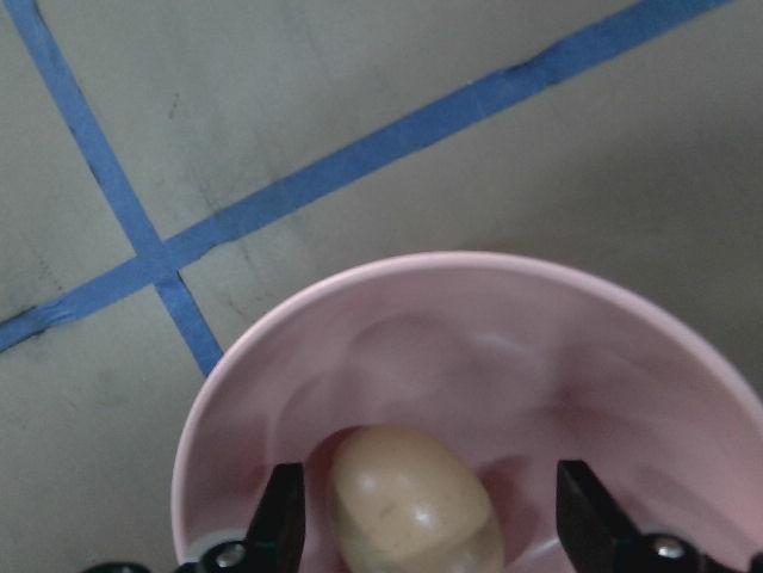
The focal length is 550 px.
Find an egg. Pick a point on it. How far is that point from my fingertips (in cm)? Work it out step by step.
Where the fingertips would meet: pixel (427, 486), depth ~ 16.0 cm
Egg: pixel (411, 510), depth ~ 13.8 cm
Ahead = object depth - fingertip depth = 13.8 - 16.0 = -2.2 cm
Right of the fingertips ~ -0.6 cm
Down from the fingertips ~ -0.2 cm
Straight-line distance = sqrt(ahead**2 + right**2 + down**2) = sqrt((-2.2)**2 + (-0.6)**2 + (-0.2)**2) = 2.3 cm
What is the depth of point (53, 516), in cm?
20.5
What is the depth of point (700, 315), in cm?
14.7
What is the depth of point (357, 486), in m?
0.142
